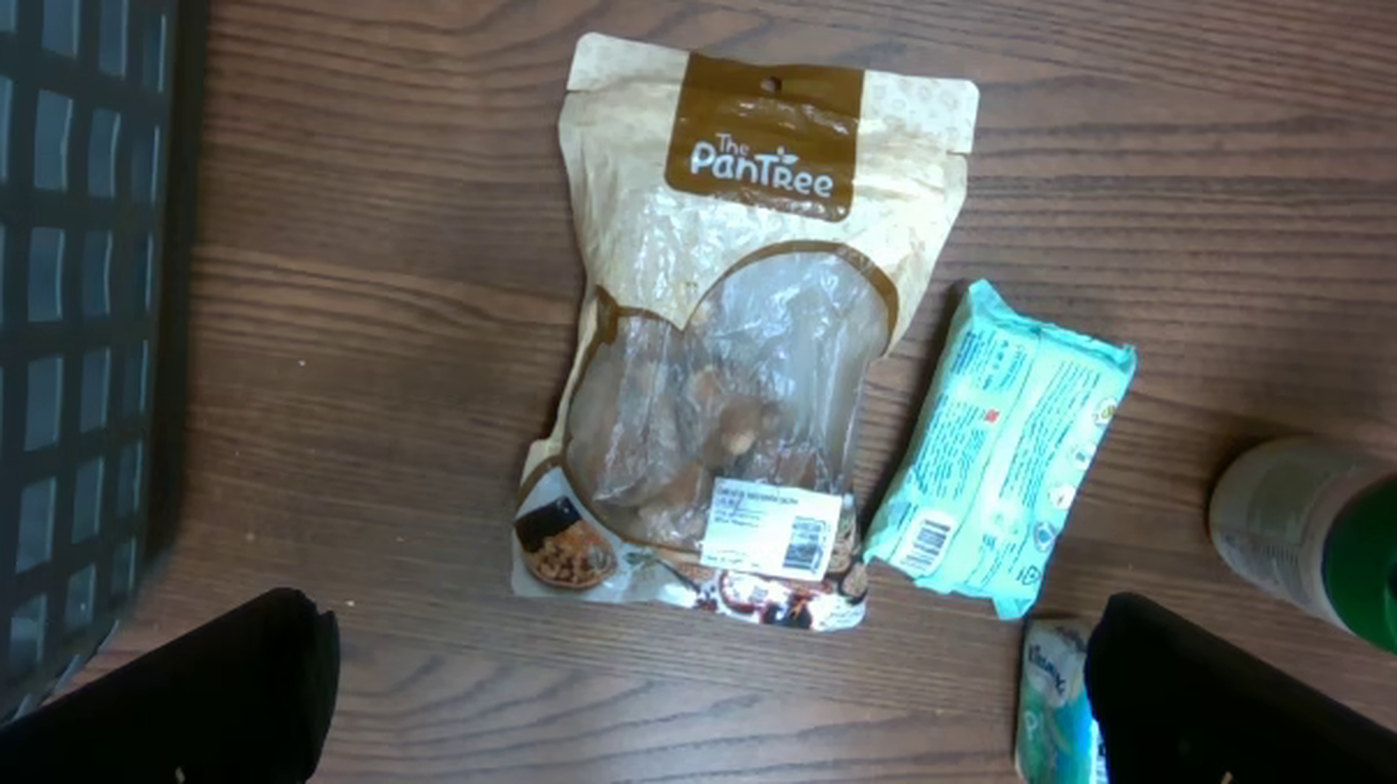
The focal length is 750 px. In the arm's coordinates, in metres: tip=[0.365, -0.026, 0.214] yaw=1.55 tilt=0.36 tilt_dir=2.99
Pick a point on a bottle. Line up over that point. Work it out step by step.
Bottle: at (1314, 505)
Going straight down, the gripper lands at: (661, 407)
Offset right in the picture ≈ 0.245 m
Offset up in the picture ≈ -0.034 m
Picture right, in the arm's axes = (cos(yaw), sin(yaw)) = (cos(1.55), sin(1.55)) = (0.021, 1.000)
Picture up, in the arm's axes = (-sin(yaw), cos(yaw)) = (-1.000, 0.021)
Move = offset right × picture right + offset up × picture up = 0.245 × (0.021, 1.000) + (-0.034) × (-1.000, 0.021) = (0.039, 0.244) m
Target = tip + move = (0.365, -0.026) + (0.039, 0.244) = (0.404, 0.218) m
Distance to move = √(0.039² + 0.244²) = 0.247 m
Already lined up (within 0.02 m)? 0.247 ≥ 0.02, so no
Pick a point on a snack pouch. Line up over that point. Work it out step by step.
Snack pouch: at (769, 179)
Going straight down, the gripper lands at: (661, 407)
Offset right in the picture ≈ 0.040 m
Offset up in the picture ≈ 0.085 m
Picture right, in the arm's axes = (cos(yaw), sin(yaw)) = (cos(1.55), sin(1.55)) = (0.021, 1.000)
Picture up, in the arm's axes = (-sin(yaw), cos(yaw)) = (-1.000, 0.021)
Move = offset right × picture right + offset up × picture up = 0.040 × (0.021, 1.000) + 0.085 × (-1.000, 0.021) = (-0.084, 0.042) m
Target = tip + move = (0.365, -0.026) + (-0.084, 0.042) = (0.281, 0.016) m
Distance to move = √((-0.084)² + 0.042²) = 0.094 m
Already lined up (within 0.02 m)? 0.094 ≥ 0.02, so no
